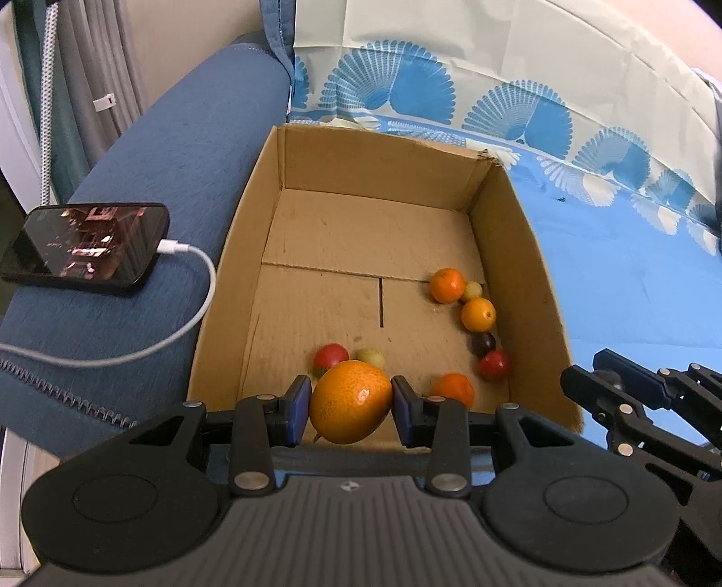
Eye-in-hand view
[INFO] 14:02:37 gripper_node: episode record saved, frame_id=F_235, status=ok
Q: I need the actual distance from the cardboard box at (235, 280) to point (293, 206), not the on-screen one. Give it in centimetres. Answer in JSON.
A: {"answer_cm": 18}
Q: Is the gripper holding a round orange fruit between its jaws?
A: Yes, it is.
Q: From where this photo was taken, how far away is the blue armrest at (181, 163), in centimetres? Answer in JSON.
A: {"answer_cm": 28}
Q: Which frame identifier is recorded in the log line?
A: F_235
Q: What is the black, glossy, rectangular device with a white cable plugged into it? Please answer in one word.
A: Smartphone
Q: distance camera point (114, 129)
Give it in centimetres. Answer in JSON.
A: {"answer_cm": 54}
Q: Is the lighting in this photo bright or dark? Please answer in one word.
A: Bright
